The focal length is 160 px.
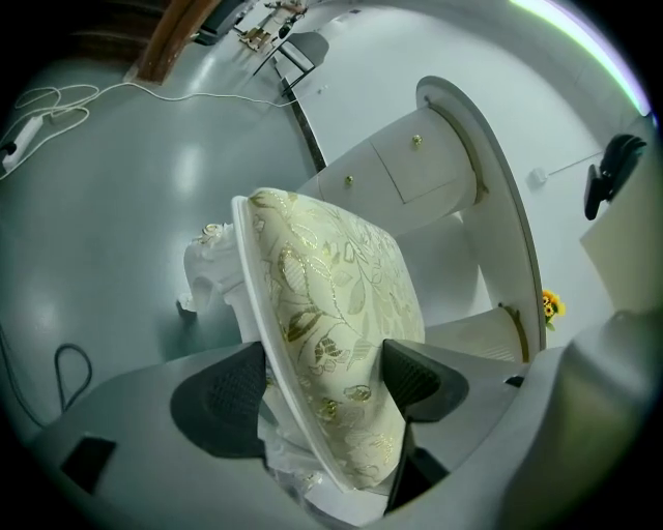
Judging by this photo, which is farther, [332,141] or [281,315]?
[332,141]

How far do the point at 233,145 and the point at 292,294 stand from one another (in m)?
0.917

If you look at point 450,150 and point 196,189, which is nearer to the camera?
point 450,150

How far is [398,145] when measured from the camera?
1.154ft

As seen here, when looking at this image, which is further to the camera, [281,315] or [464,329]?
[464,329]

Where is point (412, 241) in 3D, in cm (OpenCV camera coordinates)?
(47.1, -12.9, 82.6)

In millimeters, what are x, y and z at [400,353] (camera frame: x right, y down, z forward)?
(35, 45, 69)

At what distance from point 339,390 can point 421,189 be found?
49.2 cm

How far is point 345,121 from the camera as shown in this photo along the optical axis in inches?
40.70

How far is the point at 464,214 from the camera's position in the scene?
0.626 meters

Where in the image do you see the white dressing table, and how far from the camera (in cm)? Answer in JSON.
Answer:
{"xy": [444, 155], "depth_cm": 30.9}

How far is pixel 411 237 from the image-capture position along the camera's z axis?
0.827 meters

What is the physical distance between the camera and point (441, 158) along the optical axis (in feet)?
1.039

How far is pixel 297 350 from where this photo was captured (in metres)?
0.064

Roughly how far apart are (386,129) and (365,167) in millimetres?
152

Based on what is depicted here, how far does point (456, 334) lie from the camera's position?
1.403ft

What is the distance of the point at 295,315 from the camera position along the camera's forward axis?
0.066 m

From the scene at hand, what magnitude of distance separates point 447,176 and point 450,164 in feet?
0.116
